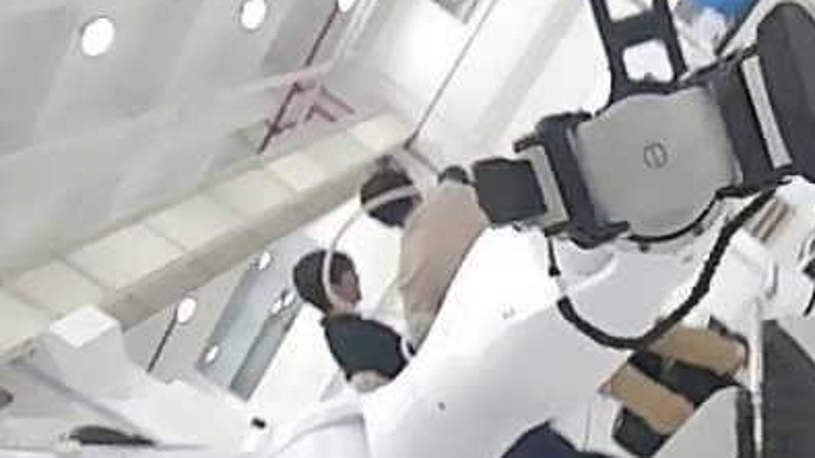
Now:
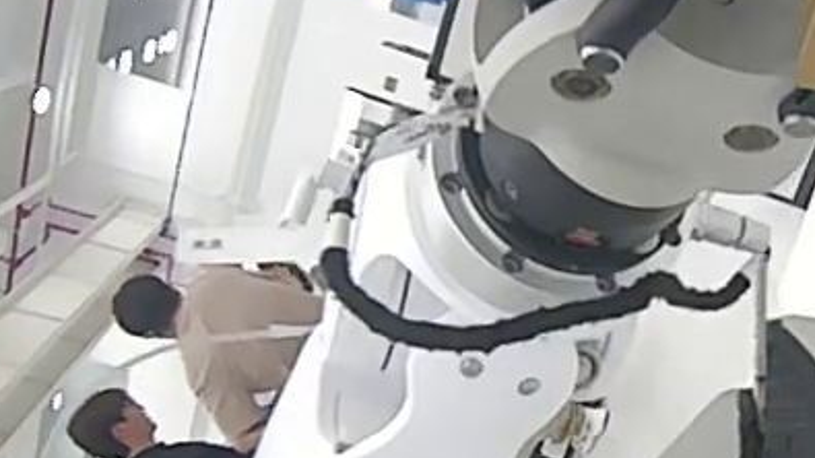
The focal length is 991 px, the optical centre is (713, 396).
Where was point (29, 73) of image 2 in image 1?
out of view
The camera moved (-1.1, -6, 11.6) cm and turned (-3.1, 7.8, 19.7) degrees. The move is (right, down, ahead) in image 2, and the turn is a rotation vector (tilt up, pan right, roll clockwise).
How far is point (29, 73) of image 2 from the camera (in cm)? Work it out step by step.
Same point in image 1: out of view, so can't triangulate
Depth ≈ 547.2 cm
